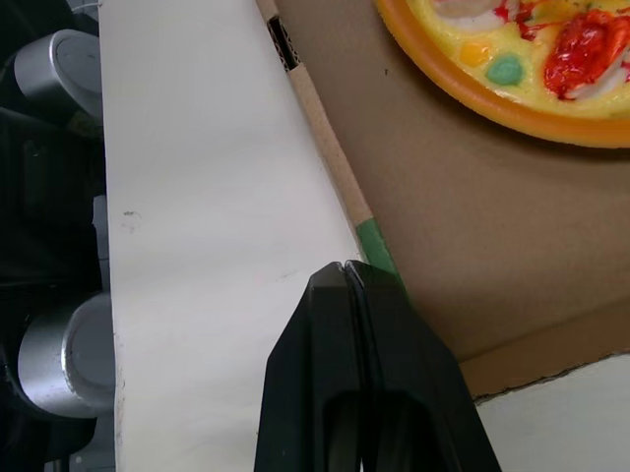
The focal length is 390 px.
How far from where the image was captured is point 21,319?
0.243 meters

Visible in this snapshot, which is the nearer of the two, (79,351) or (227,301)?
(227,301)

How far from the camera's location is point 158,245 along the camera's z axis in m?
0.157

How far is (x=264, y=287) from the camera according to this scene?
0.480 feet

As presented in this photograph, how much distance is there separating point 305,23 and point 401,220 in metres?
0.092

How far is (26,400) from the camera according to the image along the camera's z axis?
0.250m

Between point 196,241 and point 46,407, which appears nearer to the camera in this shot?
point 196,241

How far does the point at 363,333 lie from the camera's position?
6.6cm

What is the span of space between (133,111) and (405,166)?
0.418 ft

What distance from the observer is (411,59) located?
14.0 centimetres

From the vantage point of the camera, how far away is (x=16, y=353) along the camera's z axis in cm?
24.0

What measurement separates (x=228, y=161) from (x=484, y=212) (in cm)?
10.2

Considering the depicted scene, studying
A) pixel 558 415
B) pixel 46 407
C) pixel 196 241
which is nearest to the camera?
pixel 558 415

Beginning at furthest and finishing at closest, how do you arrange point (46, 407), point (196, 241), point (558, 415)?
point (46, 407), point (196, 241), point (558, 415)

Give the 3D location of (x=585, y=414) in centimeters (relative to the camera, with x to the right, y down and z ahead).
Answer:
(8.5, 5.6, 12.0)

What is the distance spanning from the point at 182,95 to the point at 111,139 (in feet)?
0.130

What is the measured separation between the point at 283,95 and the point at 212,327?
0.101m

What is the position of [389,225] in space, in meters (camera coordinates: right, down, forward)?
(0.026, -0.004, 0.141)

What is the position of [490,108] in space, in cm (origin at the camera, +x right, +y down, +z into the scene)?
(5.9, -4.4, 12.9)

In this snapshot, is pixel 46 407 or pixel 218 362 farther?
pixel 46 407

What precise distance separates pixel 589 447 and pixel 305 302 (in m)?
0.110

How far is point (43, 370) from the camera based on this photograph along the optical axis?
0.235 m

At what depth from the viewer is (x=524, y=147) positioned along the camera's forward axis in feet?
0.451
